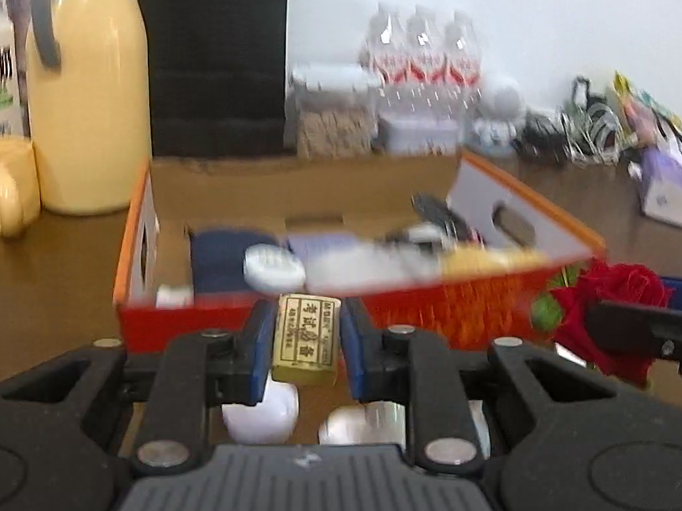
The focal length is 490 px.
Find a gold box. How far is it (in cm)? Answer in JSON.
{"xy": [305, 339], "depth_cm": 12.6}
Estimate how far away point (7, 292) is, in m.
0.340
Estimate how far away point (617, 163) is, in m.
0.762
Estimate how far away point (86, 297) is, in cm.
34.7
